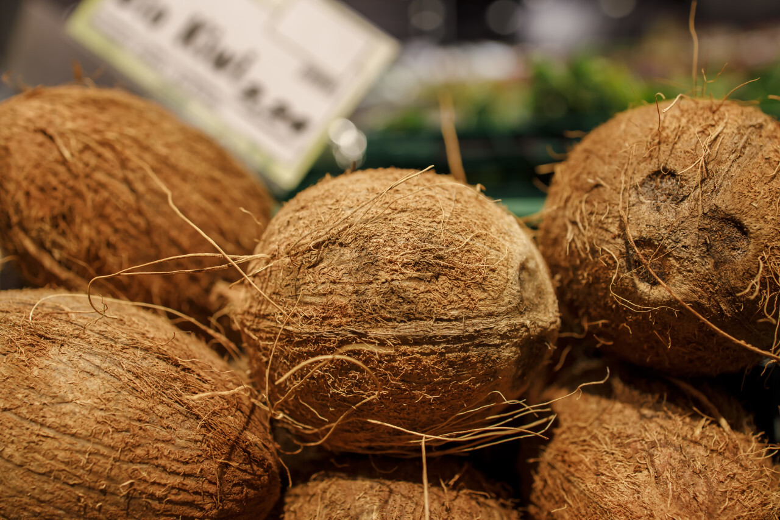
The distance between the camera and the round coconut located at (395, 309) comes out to 0.204 m.
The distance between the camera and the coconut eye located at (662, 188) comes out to 0.217 m.
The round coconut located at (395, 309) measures 0.106 m across.
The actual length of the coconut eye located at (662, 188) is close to 0.018 m.
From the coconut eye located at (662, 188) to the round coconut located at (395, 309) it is 0.113 m.
